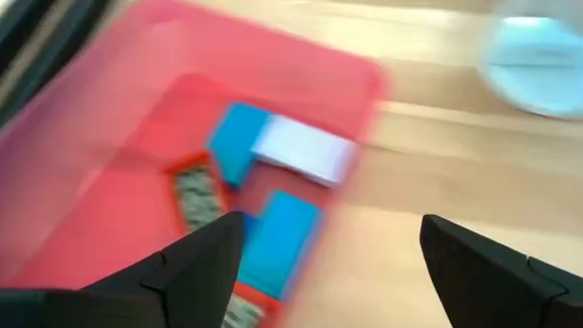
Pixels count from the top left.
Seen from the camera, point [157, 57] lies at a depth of 28.4 cm.
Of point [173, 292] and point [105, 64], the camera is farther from point [105, 64].
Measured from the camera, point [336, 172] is 22.3 cm away.
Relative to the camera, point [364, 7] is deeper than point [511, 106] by 5.9 cm.
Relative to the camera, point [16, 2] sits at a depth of 31.8 cm.
